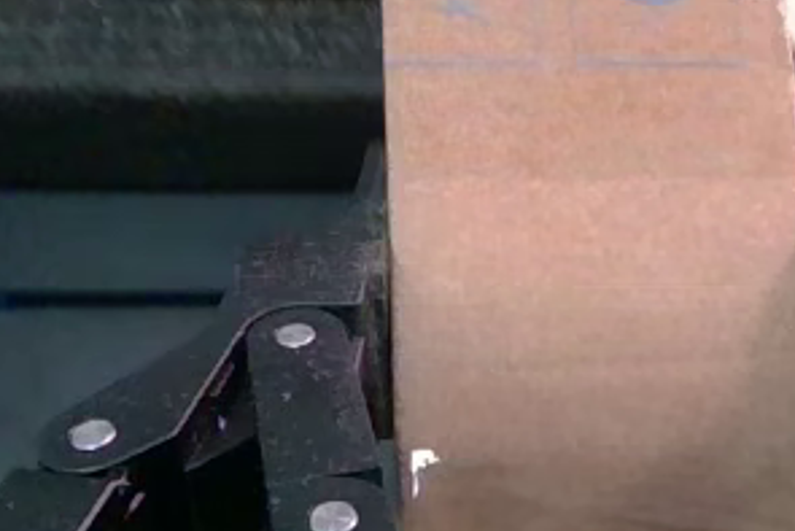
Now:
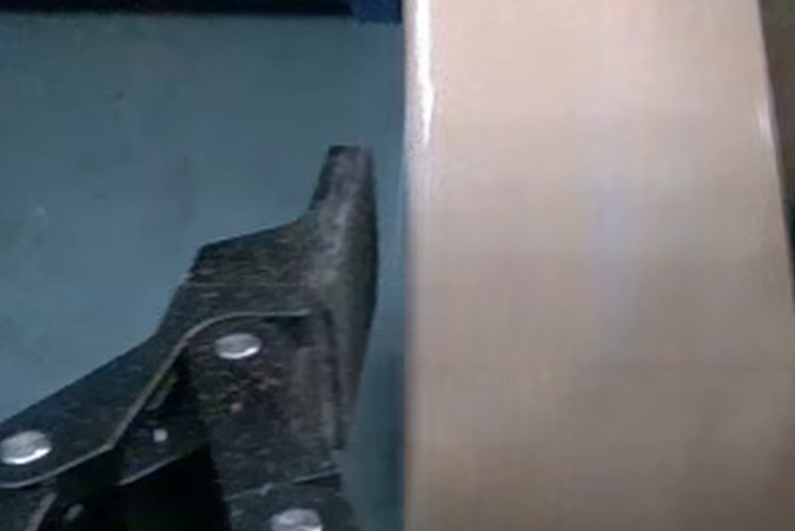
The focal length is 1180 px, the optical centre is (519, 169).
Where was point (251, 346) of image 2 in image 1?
on the gripper
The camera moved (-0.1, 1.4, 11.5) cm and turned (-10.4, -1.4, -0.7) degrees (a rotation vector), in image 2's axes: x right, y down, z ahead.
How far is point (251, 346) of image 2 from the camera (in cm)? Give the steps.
Match in image 1: it moves with the camera, so can't triangulate
Depth by eye ~ 11.4 cm
